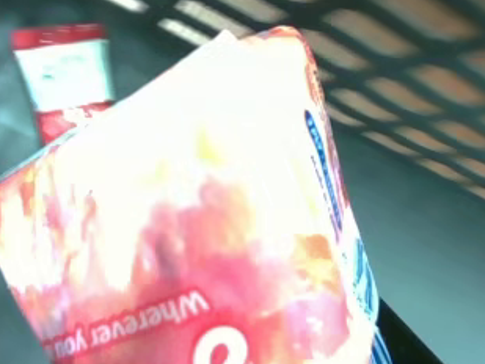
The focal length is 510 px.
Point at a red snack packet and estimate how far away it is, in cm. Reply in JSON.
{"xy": [61, 52], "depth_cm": 20.7}
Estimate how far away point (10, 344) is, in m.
0.204
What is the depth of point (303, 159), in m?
0.067
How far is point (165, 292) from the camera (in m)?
0.064
